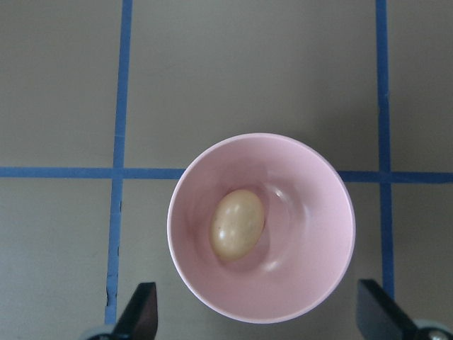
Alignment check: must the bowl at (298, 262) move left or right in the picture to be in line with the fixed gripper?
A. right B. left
B. left
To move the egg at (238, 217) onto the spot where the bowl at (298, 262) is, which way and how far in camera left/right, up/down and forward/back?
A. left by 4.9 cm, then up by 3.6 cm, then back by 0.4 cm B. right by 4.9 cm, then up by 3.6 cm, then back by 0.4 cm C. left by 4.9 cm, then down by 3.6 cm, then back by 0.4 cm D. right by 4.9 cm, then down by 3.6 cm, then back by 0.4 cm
D. right by 4.9 cm, then down by 3.6 cm, then back by 0.4 cm
